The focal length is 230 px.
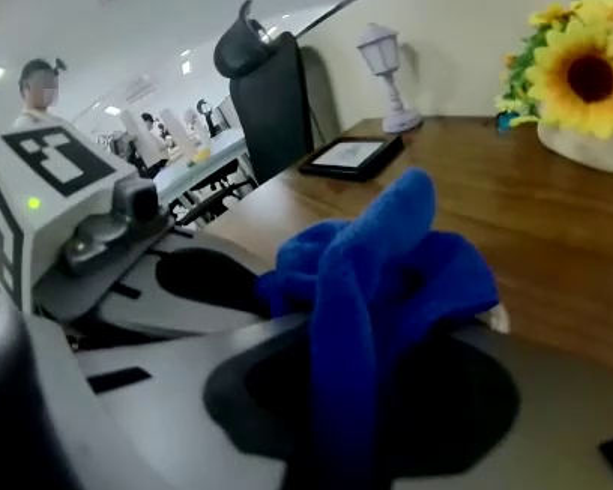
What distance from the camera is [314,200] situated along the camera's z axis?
1.025 ft

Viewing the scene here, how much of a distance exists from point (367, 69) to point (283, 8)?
13.227ft

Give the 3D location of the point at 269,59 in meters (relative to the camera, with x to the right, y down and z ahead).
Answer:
(-0.134, -0.503, 0.515)

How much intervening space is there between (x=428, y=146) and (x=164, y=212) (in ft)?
1.035

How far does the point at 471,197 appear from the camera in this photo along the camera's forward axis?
17.3 centimetres

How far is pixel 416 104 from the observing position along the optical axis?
0.346 metres

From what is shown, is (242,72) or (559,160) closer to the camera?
(559,160)

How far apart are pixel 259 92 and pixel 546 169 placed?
771 millimetres

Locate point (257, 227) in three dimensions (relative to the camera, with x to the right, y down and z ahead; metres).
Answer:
(-0.070, -0.023, 0.333)

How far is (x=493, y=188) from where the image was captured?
0.164 metres

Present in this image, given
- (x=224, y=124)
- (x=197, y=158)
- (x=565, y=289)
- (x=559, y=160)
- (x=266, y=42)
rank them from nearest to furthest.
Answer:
(x=565, y=289) < (x=559, y=160) < (x=266, y=42) < (x=197, y=158) < (x=224, y=124)

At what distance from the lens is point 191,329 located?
0.335ft

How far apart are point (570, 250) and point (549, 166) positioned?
0.114 metres

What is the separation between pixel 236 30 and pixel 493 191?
0.757m

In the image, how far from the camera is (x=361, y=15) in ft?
0.968

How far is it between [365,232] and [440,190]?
17.2cm

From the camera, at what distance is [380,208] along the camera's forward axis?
0.092 metres

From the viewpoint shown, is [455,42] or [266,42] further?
[266,42]

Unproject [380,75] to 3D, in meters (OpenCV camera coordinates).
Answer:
(0.114, -0.284, 0.299)

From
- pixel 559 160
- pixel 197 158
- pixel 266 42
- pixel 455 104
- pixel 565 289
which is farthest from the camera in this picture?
pixel 197 158

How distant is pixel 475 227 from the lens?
152 mm

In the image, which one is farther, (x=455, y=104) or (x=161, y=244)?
(x=455, y=104)

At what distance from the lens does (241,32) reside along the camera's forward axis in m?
0.470
